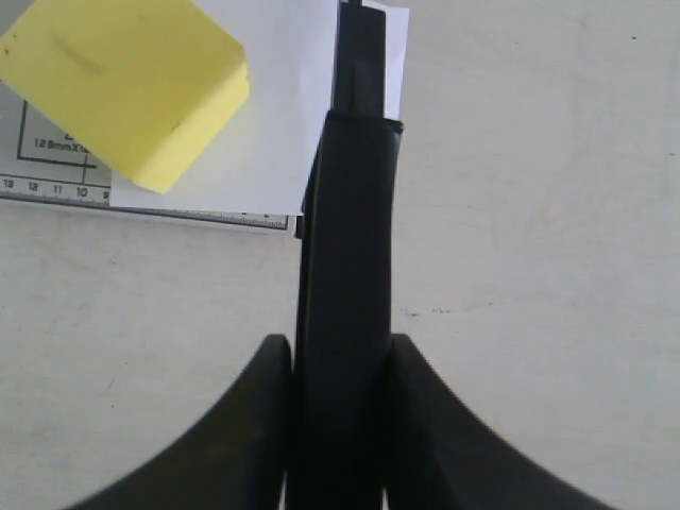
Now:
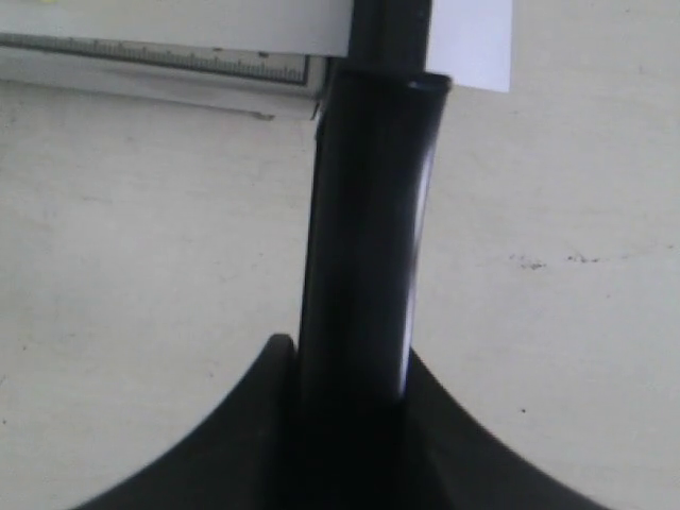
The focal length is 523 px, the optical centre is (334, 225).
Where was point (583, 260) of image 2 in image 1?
[441, 312]
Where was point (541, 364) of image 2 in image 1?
hidden
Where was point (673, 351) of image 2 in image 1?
[494, 363]
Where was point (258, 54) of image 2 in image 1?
[264, 216]
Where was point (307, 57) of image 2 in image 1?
[287, 216]
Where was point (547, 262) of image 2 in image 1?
[421, 313]
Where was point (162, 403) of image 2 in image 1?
[202, 395]
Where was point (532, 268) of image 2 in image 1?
[412, 316]
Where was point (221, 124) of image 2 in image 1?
[239, 237]
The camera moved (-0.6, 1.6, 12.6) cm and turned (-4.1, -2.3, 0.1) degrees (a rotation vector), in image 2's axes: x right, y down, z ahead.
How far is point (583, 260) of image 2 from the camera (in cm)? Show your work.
Same point in image 1: (441, 312)
Lens distortion: small
Corrected for the turn = (441, 312) rotated by (4.1, 2.3, -0.1) degrees = (462, 274)
Parallax in x = 462 - 583 = -121 px
Pixels from centre = 462 - 334 = 128 px
Depth = (focal length * move right - pixels from centre * move ahead) / parallax = (523 * (-0.6) - 128 * 12.6) / (-121) = (-313.8 - 1612.8) / (-121) = -1926.6 / (-121) = 15.9 cm
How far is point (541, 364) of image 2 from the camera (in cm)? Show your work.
Same point in image 1: hidden, so can't triangulate
Depth by eye: about 16.4 cm
